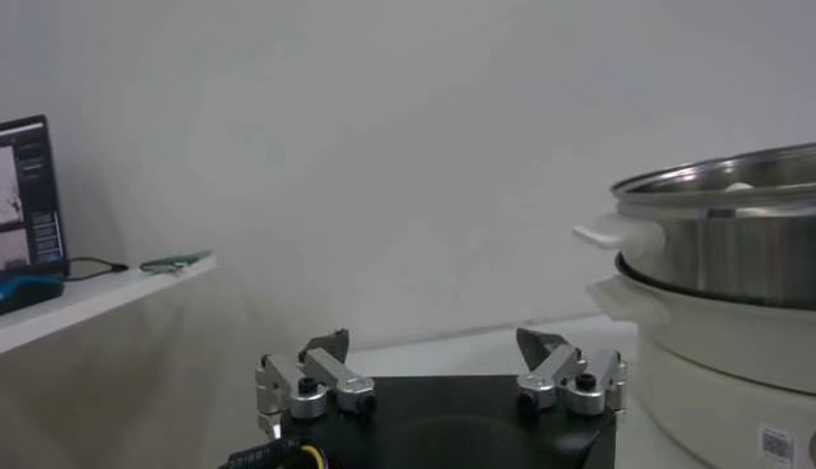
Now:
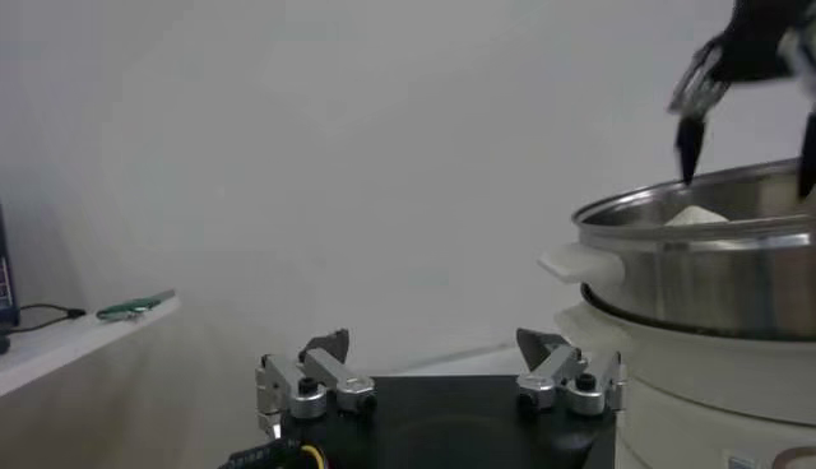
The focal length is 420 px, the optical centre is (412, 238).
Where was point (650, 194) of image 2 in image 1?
[695, 171]
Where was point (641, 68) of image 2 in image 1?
[691, 43]
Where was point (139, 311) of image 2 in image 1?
[179, 266]
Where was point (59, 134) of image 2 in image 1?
[107, 97]
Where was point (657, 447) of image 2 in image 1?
[686, 421]
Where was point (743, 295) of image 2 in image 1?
[793, 263]
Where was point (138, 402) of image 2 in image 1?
[173, 357]
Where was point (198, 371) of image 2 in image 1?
[230, 331]
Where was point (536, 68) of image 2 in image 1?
[578, 41]
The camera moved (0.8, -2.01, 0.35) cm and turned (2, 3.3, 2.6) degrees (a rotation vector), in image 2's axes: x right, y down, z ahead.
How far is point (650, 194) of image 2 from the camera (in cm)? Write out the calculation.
In image 1: (695, 171)
Lens distortion: small
Without the rotation = (695, 171) rotated by (-2, -3.3, -2.6) degrees = (657, 176)
Parallax in y = 176 - 194 = -18 px
Pixels from centre = 176 - 238 = -62 px
Depth = (focal length * move down - pixels from centre * move ahead) / parallax = (420 * (-2.01) - (-62) * 0.35) / (-18) = (-844.2 - (-21.7)) / (-18) = -822.5 / (-18) = 45.7 cm
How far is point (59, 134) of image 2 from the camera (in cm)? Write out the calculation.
In image 1: (107, 97)
Lens distortion: small
Without the rotation = (107, 97) rotated by (-2, -3.3, -2.6) degrees = (66, 122)
Parallax in y = 122 - 134 = -12 px
Pixels from centre = 122 - 238 = -116 px
Depth = (focal length * move down - pixels from centre * move ahead) / parallax = (420 * (-2.01) - (-116) * 0.35) / (-12) = (-844.2 - (-40.6)) / (-12) = -803.6 / (-12) = 67.0 cm
